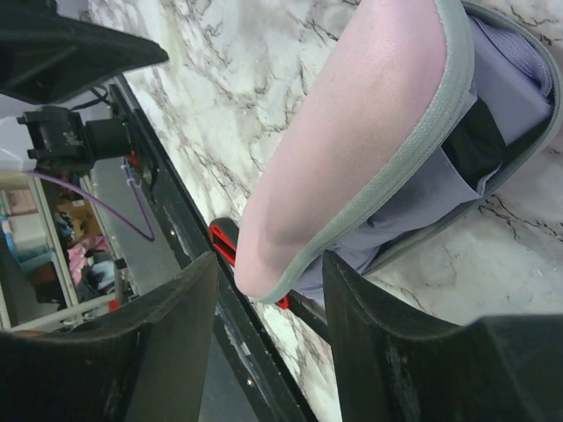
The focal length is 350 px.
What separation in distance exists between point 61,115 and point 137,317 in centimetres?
52.1

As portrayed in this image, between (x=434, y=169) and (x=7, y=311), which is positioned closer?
(x=434, y=169)

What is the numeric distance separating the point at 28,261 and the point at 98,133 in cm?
210.9

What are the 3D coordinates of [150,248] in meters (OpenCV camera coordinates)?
(-0.259, 0.069, 0.672)

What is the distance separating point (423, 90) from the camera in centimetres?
9.8

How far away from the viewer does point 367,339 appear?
67 mm

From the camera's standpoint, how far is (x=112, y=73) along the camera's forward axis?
17.2cm

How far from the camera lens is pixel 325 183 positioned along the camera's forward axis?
5.07 inches

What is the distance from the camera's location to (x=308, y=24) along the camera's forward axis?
21.7 centimetres

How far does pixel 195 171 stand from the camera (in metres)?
0.412

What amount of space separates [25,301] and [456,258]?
251.2 cm

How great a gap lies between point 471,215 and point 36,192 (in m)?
2.721

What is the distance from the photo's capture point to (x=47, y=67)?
16.3cm

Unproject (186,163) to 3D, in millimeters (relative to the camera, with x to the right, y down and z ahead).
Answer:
(-120, -62, 427)

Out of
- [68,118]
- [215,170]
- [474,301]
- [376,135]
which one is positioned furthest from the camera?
[68,118]

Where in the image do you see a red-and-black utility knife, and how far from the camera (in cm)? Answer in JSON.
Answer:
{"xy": [224, 242], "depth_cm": 36.2}

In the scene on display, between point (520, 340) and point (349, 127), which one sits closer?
point (520, 340)

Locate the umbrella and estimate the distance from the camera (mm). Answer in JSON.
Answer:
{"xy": [352, 132], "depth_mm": 114}

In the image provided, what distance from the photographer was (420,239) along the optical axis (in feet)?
0.561
